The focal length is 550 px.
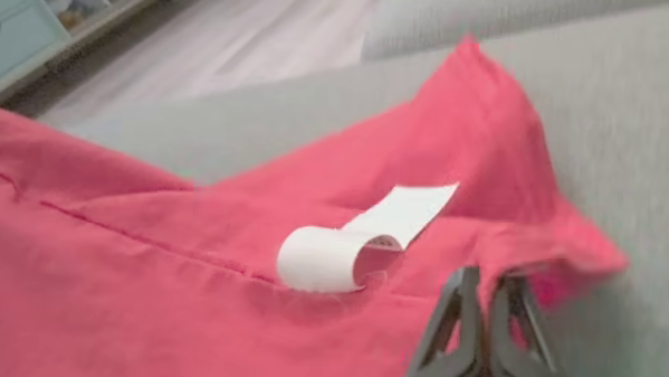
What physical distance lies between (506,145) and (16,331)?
6.30 inches

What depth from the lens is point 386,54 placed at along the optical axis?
0.57m

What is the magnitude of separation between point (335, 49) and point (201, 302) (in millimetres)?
1583

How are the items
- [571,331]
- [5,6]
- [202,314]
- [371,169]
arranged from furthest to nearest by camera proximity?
[5,6] > [371,169] > [202,314] > [571,331]

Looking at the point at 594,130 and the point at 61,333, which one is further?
the point at 594,130

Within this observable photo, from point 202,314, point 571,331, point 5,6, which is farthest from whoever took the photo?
point 5,6

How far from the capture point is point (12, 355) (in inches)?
7.23

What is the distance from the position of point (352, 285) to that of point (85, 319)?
83 mm

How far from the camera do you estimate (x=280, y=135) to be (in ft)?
1.10

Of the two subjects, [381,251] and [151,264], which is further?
[151,264]

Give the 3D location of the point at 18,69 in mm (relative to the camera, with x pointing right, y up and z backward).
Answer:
(-1049, 394, -2231)

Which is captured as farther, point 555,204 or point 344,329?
point 555,204

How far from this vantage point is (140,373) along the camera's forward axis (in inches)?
6.54

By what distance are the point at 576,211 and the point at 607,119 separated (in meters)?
0.06

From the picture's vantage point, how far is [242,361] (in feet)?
0.51

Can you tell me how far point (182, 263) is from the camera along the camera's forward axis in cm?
17.8

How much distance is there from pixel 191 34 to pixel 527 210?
2.49 meters

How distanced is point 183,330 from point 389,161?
88 millimetres

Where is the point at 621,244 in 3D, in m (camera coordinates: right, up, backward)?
(0.089, -0.017, -0.158)

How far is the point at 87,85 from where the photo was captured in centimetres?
244.7

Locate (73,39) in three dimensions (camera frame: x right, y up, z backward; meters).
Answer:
(-0.946, 0.546, -2.413)

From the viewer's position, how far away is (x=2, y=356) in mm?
184

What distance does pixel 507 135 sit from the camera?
0.597 ft
